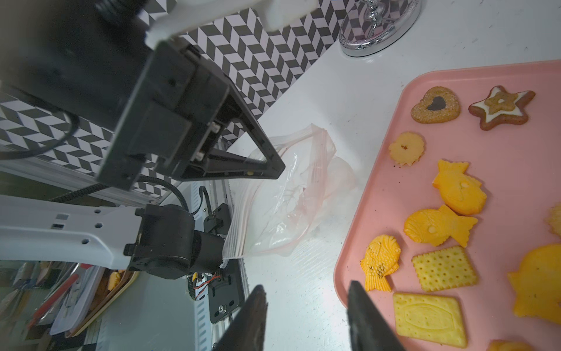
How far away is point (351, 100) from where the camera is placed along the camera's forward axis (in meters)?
0.350

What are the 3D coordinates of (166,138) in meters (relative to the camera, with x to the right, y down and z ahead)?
(-0.066, -0.022, 0.103)

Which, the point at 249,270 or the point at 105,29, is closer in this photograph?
the point at 105,29

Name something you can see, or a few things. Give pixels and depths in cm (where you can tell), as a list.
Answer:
- pink tray [501, 146]: 20.8 cm
- wire rack [375, 30]
- brown heart [435, 104]: 25.7 cm
- see-through bag [287, 213]
- bumpy fish cookie [379, 261]: 22.1 cm
- brown star [501, 106]: 21.6 cm

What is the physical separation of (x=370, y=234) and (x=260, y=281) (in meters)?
0.176

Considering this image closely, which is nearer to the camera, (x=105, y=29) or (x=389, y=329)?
(x=389, y=329)

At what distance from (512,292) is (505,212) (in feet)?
0.217

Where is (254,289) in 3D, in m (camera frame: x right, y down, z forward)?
(-0.017, 0.045, 0.088)

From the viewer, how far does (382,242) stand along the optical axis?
0.747 feet

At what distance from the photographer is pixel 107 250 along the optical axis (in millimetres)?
224

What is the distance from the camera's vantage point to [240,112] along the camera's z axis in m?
0.130

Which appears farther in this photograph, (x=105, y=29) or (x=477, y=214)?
(x=477, y=214)

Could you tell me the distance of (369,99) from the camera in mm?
330

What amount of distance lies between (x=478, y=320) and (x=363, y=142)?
0.220m

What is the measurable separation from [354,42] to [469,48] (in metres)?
0.186

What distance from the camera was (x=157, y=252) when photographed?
24.9 centimetres

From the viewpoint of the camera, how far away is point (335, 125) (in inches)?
13.66

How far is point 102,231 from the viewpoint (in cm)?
22.6
